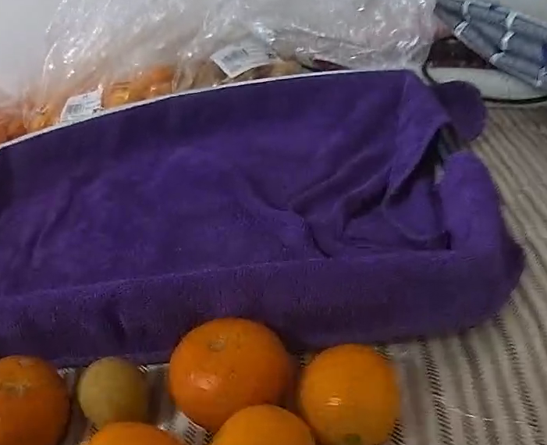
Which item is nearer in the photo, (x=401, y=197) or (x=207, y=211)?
(x=401, y=197)

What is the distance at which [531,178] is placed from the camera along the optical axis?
0.250 metres

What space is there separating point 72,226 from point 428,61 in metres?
0.280

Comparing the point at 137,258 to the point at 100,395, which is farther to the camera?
the point at 137,258

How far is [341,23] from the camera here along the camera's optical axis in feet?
1.172

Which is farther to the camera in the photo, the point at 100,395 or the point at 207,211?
the point at 207,211

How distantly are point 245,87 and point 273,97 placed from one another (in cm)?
2.2

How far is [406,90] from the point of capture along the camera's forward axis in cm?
29.1

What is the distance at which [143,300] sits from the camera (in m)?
0.166

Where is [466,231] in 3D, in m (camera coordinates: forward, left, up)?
(0.173, -0.073, -0.001)

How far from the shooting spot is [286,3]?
1.266 ft

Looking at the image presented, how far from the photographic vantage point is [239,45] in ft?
1.315

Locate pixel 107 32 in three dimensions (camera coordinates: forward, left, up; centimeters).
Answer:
(45.0, 16.7, 20.4)

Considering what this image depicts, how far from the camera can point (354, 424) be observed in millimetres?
129

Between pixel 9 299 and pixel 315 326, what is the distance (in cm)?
12.7

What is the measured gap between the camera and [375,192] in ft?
0.771

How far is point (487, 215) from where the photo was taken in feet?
0.558

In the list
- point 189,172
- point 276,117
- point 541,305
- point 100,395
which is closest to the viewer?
point 100,395

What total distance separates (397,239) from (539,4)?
1.267 ft

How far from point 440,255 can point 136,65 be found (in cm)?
38.2

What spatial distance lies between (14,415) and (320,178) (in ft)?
0.619

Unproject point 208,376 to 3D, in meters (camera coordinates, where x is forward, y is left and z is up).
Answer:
(0.141, 0.020, -0.046)

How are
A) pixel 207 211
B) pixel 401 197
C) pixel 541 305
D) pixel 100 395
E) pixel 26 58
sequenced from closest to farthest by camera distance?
pixel 100 395, pixel 541 305, pixel 401 197, pixel 207 211, pixel 26 58
